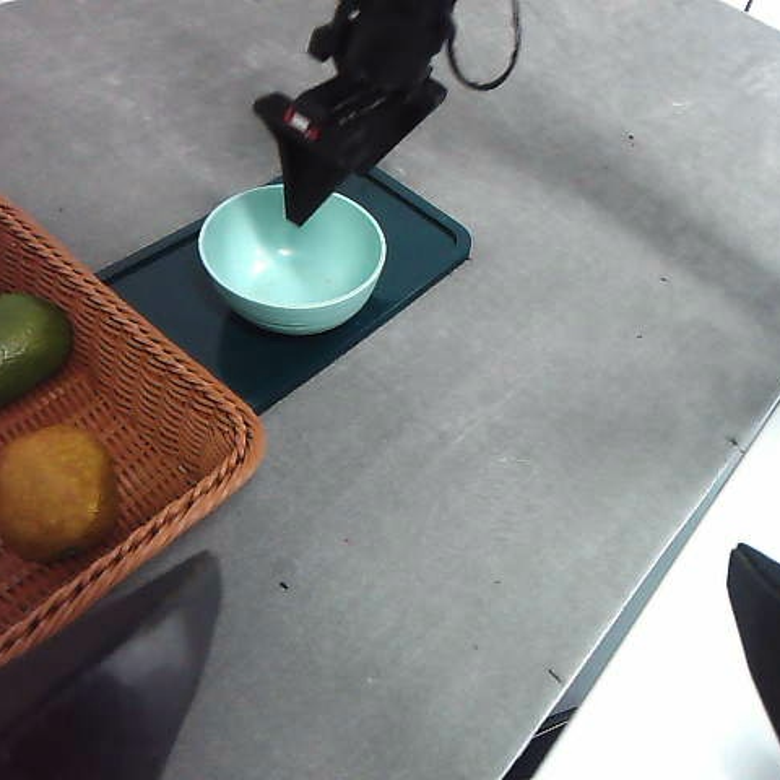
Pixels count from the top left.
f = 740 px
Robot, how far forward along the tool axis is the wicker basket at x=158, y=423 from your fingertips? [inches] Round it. 12
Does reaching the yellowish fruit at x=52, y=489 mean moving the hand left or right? left
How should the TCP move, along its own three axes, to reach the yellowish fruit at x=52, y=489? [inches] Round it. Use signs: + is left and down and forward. [8, 4, 9]
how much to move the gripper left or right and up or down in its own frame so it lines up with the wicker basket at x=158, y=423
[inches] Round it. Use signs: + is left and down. [7, 4]
